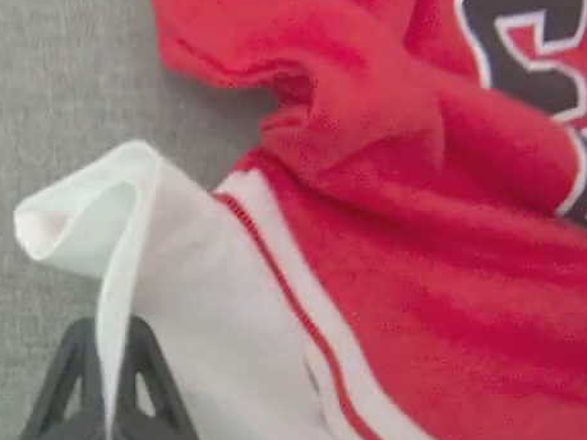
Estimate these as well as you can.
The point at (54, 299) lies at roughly five inches from the camera.
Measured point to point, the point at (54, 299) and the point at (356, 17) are three inches apart.
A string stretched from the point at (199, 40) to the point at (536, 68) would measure four inches.
